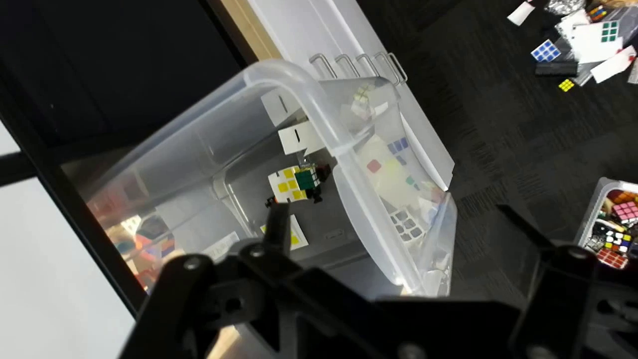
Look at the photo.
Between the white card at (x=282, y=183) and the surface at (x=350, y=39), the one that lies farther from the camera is the surface at (x=350, y=39).
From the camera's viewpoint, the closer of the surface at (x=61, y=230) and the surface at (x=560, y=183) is the surface at (x=61, y=230).
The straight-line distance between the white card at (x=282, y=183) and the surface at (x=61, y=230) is 322 millimetres.
